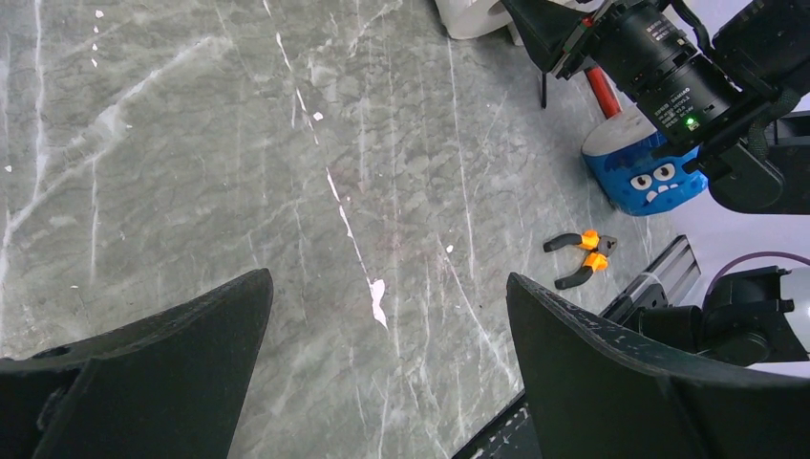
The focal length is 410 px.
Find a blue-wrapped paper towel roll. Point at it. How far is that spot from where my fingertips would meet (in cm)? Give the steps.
Where the fingertips would meet: pixel (386, 280), depth ≈ 14.9 cm
Blue-wrapped paper towel roll: pixel (648, 185), depth ≈ 47.3 cm
Ahead = object depth − fingertip depth = 47.3 − 14.9 = 32.4 cm
Right of the fingertips ≈ 28.9 cm
Down from the fingertips ≈ -7.1 cm
Total distance = √(ahead² + right² + down²) = √(32.4² + 28.9² + (-7.1)²) = 44.0 cm
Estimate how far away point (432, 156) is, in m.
0.348
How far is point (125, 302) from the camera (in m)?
0.192
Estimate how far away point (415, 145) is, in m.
0.339
